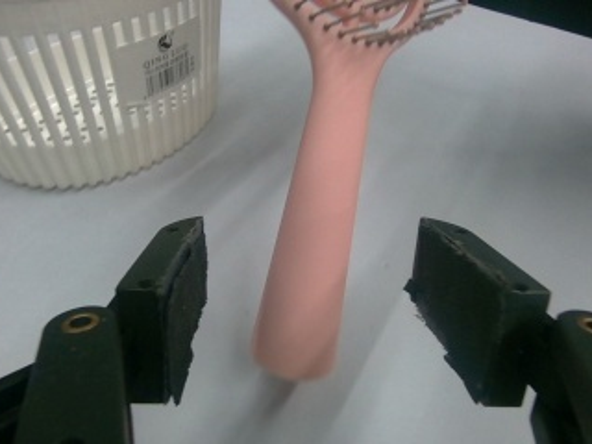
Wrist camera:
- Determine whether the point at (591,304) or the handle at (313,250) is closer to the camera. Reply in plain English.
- The handle at (313,250), it seems.
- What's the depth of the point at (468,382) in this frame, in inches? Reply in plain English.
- Looks like 3.2 in.
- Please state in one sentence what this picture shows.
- The picture shows a pink hairbrush lying on a white surface between two dark gripper fingers, with a white slatted basket nearby.
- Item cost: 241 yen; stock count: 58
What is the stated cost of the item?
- The stated cost of the item is 241 yen.
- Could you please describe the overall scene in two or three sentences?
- A pink hairbrush rests on a white surface, with its handle pointing towards the camera and located between two black gripper fingers. A white slatted plastic basket bearing a label with a barcode stands at the upper left. A dark area is visible at the upper right corner.
